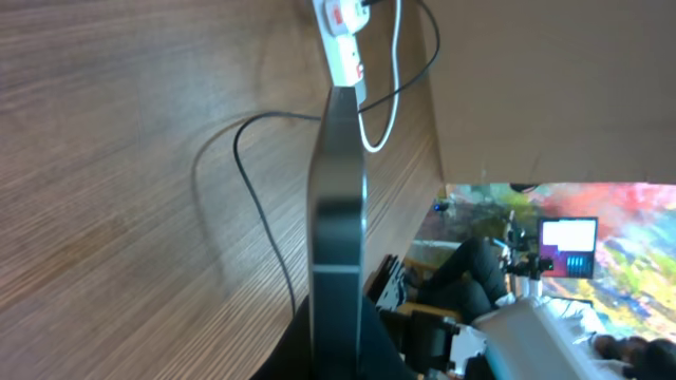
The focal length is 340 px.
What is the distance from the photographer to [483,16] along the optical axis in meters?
0.727

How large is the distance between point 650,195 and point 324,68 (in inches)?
95.13

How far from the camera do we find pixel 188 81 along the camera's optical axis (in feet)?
1.018

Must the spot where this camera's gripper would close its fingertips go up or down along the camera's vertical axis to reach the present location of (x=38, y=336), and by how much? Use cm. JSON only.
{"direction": "down", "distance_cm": 6.3}

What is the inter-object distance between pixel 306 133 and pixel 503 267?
1.933 m

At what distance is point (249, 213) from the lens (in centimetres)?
37.7

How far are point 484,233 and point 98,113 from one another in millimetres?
2638

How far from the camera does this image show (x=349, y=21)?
1.425ft

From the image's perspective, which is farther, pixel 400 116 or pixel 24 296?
pixel 400 116

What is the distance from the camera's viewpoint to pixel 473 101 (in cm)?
83.1

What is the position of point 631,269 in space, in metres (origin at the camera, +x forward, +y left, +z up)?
(2.214, -1.913, -0.514)

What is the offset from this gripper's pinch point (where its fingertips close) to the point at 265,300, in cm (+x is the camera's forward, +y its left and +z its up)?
(30.7, 8.5, -9.5)

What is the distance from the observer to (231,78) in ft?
1.151

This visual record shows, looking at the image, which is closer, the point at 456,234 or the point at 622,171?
the point at 622,171

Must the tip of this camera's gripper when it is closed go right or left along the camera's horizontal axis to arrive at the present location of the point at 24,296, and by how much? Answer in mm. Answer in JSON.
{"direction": "left", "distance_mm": 201}

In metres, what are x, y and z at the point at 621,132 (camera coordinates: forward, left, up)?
(0.718, -0.600, 0.125)

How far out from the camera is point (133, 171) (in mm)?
272

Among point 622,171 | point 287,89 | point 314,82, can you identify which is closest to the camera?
point 287,89

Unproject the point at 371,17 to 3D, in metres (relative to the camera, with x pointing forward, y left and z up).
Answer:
(0.593, -0.057, 0.303)

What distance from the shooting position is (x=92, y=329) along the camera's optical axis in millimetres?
251

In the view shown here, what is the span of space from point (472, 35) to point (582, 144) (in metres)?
0.349

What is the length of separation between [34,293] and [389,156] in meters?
0.559

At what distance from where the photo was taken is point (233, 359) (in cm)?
36.3

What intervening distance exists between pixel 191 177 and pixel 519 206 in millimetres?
2559

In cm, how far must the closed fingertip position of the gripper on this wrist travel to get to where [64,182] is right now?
23.8

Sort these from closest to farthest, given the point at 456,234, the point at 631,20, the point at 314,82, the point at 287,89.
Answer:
the point at 287,89 → the point at 314,82 → the point at 631,20 → the point at 456,234

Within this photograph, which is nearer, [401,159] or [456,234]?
[401,159]
